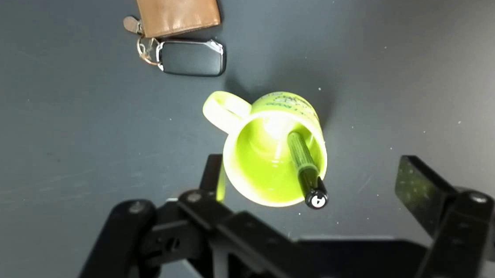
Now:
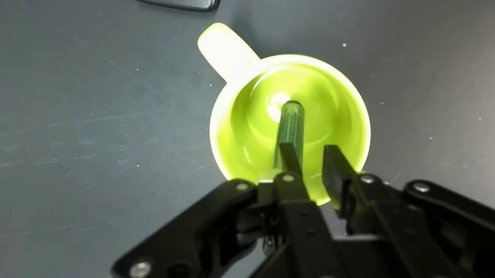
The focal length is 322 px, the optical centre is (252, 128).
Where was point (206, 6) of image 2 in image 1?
[217, 73]
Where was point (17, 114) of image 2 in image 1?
[83, 159]
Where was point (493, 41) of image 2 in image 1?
[423, 78]
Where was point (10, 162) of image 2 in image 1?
[80, 194]
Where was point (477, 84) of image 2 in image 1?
[416, 108]
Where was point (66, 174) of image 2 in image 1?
[124, 199]
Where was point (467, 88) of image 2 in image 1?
[410, 111]
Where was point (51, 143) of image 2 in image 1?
[110, 177]
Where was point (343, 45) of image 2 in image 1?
[318, 89]
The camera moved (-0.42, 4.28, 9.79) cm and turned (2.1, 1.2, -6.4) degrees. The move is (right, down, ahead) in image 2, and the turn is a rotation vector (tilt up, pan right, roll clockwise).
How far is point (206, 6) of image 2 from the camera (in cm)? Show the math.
Match in image 1: (217, 73)
Lens distortion: small
Corrected for the turn = (217, 73) rotated by (-2.1, -1.2, 6.4) degrees = (216, 81)
Disparity in y = 81 - 6 = 75 px
Pixels from centre = 81 - 128 = -47 px
Depth = (focal length * move down - pixels from centre * move ahead) / disparity = (322 * 4.28 - (-47) * 9.79) / 75 = (1378.16 - (-460.13)) / 75 = 1838.29 / 75 = 24.5 cm
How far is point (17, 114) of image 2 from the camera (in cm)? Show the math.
Match in image 1: (83, 159)
Lens distortion: small
Corrected for the turn = (83, 159) rotated by (-2.1, -1.2, 6.4) degrees = (71, 152)
Disparity in x = 71 - 17 = 54 px
Pixels from centre = 71 - 252 = -181 px
Depth = (focal length * move right - pixels from centre * move ahead) / disparity = (322 * (-0.42) - (-181) * 9.79) / 54 = (-135.24 - (-1771.99)) / 54 = 1636.75 / 54 = 30.3 cm
